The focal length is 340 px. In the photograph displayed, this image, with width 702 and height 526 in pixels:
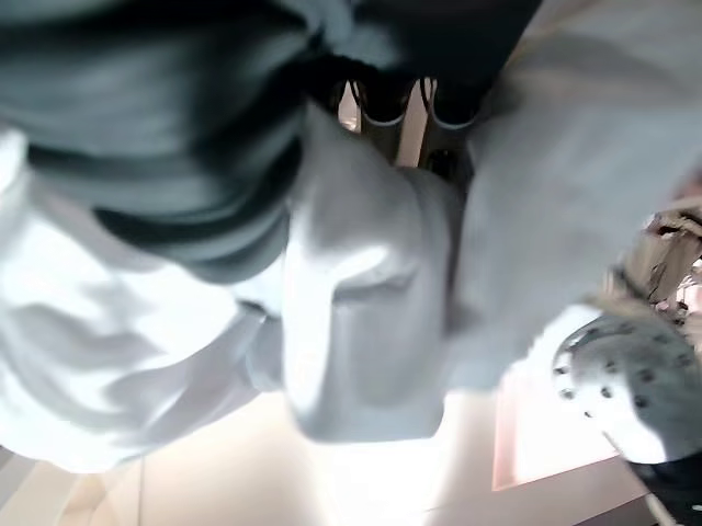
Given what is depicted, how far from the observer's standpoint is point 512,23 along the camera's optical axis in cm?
6.2

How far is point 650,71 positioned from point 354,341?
0.302 feet

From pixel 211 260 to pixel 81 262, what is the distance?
0.03 meters

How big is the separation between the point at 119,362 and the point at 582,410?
23.8 centimetres

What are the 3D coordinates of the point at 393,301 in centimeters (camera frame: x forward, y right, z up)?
(8.0, 1.4, -0.5)

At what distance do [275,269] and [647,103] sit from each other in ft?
0.31

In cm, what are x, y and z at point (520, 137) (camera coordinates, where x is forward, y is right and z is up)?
(8.2, 4.4, 3.4)

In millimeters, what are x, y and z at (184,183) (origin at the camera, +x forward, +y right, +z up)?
(72, -31, 20)

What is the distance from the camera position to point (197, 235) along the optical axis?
0.08 metres

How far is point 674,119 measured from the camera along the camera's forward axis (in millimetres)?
80

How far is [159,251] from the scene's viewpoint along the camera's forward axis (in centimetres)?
8.1

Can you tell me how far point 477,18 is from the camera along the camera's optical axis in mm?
63

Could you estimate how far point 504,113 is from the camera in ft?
0.27

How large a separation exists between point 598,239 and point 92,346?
5.59 inches

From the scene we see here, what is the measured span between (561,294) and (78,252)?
129 millimetres

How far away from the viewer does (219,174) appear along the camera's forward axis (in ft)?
0.23

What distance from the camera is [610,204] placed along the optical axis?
0.10 metres

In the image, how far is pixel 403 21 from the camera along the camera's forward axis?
0.211 ft
